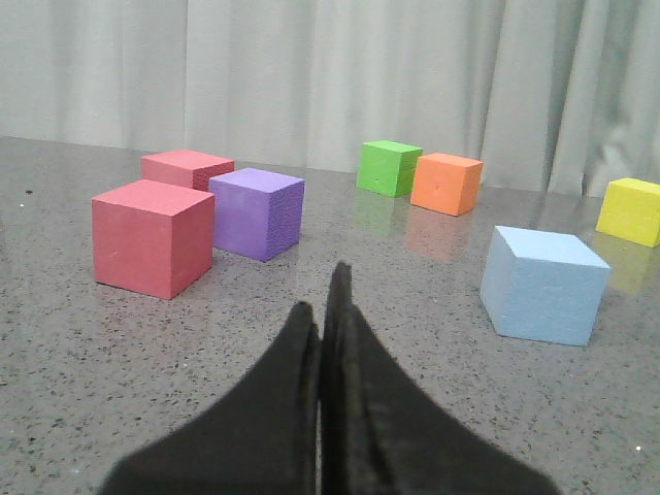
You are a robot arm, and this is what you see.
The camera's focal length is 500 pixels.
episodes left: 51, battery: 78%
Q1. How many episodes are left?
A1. 51

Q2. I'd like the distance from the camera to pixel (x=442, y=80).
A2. Around 725 millimeters.

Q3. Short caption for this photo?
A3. Colourful blocks in front of a gripper

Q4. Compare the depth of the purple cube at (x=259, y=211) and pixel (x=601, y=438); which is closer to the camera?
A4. Pixel (x=601, y=438).

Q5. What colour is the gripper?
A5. Black

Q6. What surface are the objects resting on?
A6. A speckled grey-brown countertop

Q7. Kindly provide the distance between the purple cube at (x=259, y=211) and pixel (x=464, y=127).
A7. Around 444 millimeters.

